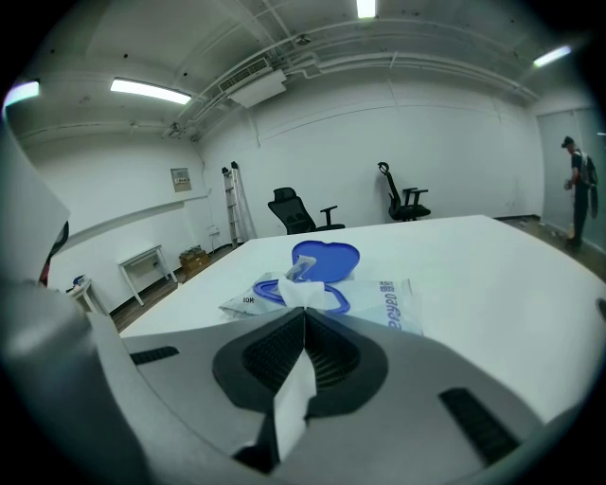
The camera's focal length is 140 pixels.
### does the camera sit more than 0.6 m from pixel column 397, row 245
Reply YES or NO.
NO

### How far away from the viewer does pixel column 279, row 120 sit?
2.20 m

### How far does pixel column 263, row 219 lie from the point of view of this shot?
3.03 m

### Say whether pixel column 354, row 151 sits closer to the lens than pixel column 246, row 181 does. Reply YES or NO.
YES

### I'd like to know the distance between pixel column 279, row 120 and pixel column 246, row 181.
1.40 m

### what is distance of pixel column 187, row 283 to the camera
0.29 m

### what depth is pixel column 187, row 202 at
2.76 m

### distance pixel column 187, row 283 and pixel column 397, row 245
0.50 m

